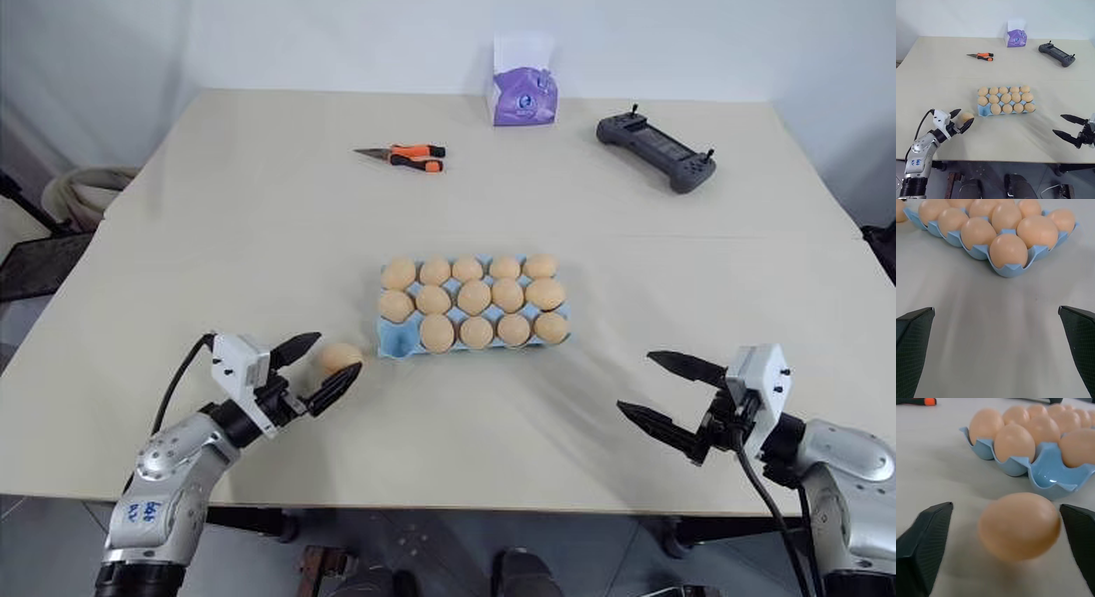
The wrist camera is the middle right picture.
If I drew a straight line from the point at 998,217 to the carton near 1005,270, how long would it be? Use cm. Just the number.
8.5
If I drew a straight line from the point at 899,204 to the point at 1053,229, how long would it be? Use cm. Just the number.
25.9
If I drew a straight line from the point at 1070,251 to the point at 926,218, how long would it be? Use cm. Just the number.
20.6
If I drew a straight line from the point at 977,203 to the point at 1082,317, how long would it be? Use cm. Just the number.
23.0
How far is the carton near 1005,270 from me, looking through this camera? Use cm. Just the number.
19.4
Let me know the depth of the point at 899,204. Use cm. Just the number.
30.1
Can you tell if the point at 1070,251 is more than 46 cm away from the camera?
No.
